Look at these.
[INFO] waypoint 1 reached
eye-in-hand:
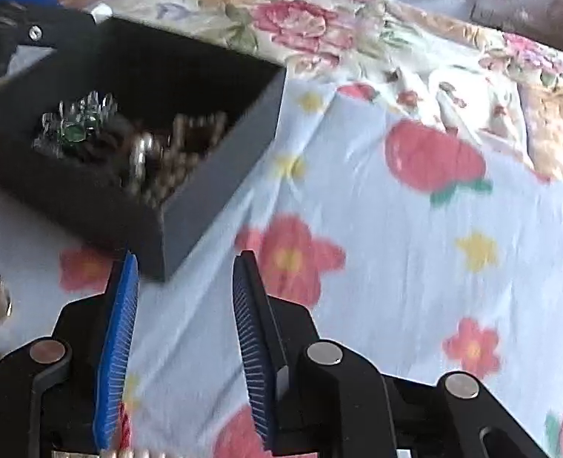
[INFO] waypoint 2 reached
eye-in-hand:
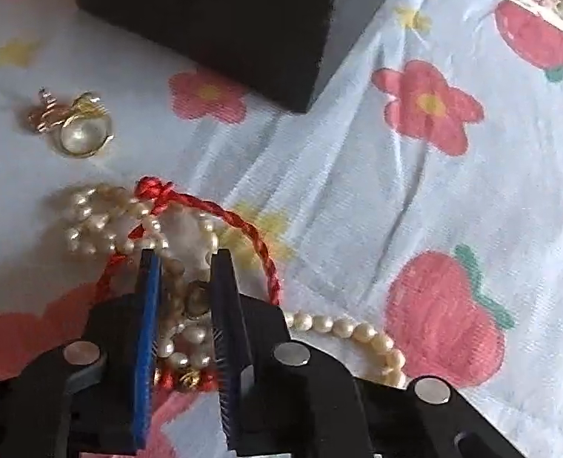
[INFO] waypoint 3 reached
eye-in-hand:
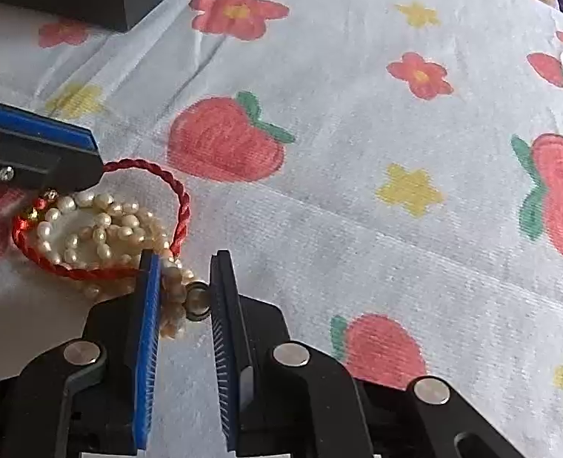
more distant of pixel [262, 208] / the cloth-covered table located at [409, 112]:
cloth-covered table located at [409, 112]
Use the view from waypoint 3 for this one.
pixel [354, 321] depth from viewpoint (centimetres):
14.5
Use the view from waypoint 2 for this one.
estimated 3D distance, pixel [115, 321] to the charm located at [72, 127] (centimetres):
9.5
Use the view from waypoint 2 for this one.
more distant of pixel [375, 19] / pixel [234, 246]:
pixel [375, 19]
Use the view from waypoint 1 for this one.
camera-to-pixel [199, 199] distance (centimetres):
19.9
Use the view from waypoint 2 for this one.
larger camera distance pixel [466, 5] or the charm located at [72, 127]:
pixel [466, 5]
